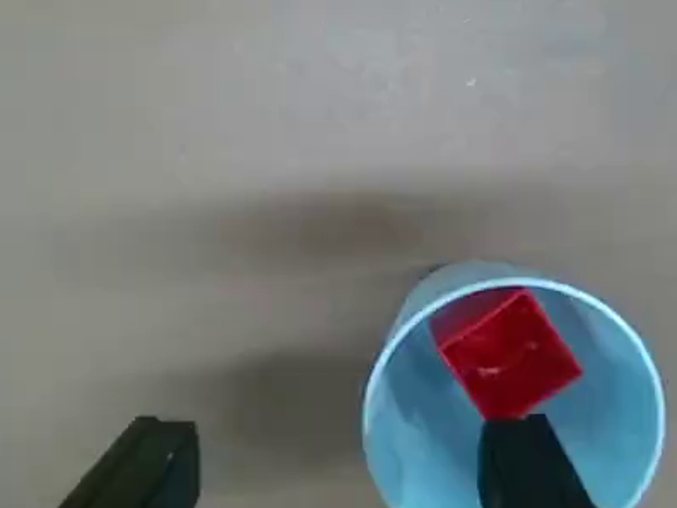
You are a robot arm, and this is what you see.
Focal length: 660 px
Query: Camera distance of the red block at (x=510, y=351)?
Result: 19.1 cm
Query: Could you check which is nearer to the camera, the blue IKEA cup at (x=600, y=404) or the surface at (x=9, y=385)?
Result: The blue IKEA cup at (x=600, y=404)
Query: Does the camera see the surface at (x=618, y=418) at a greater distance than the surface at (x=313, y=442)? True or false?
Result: False
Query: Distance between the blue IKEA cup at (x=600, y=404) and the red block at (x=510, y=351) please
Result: 3.0 cm
